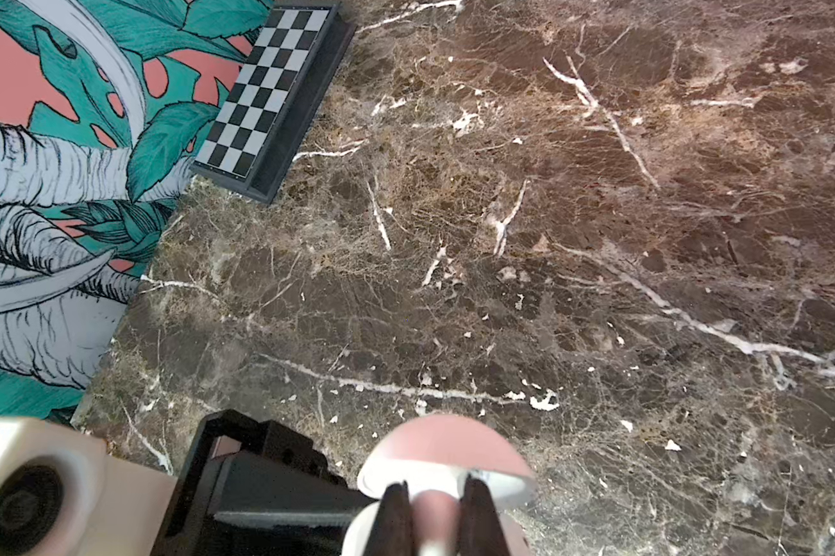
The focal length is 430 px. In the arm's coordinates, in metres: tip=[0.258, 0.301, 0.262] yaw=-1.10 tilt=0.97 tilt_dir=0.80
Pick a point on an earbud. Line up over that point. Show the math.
Earbud: pixel (435, 546)
Where the gripper would land: (430, 504)
Offset right in the picture ≈ 0.002 m
Offset up in the picture ≈ -0.008 m
Picture right, in the arm's axes = (cos(yaw), sin(yaw)) = (cos(-1.10), sin(-1.10)) = (0.454, -0.891)
Picture up, in the arm's axes = (-sin(yaw), cos(yaw)) = (0.891, 0.454)
Move = offset right × picture right + offset up × picture up = 0.002 × (0.454, -0.891) + (-0.008) × (0.891, 0.454) = (-0.006, -0.005) m
New position = tip + move = (0.258, 0.301) + (-0.006, -0.005) = (0.252, 0.296) m
Length of the move = √((-0.006)² + (-0.005)²) = 0.008 m
Already lined up (within 0.02 m)? 0.008 < 0.02, so yes
